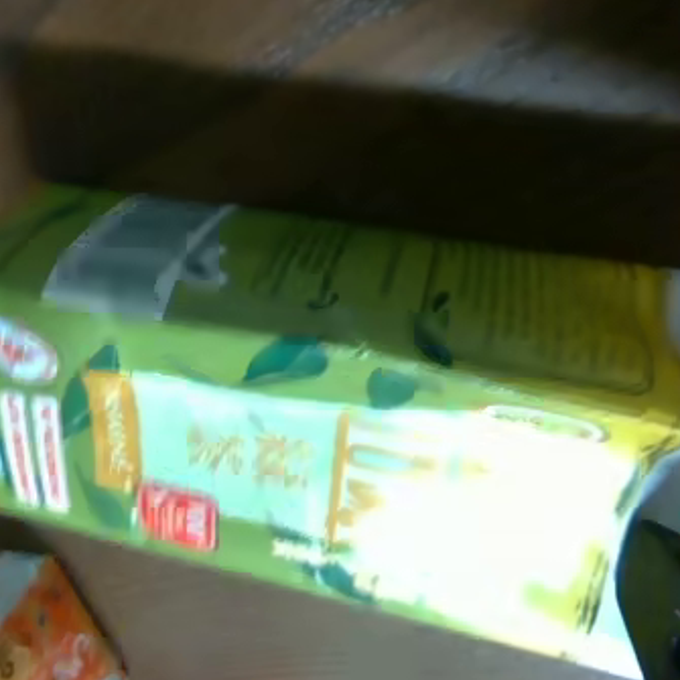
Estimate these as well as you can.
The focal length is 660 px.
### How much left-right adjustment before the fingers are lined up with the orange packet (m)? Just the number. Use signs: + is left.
0.073

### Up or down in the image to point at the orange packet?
down

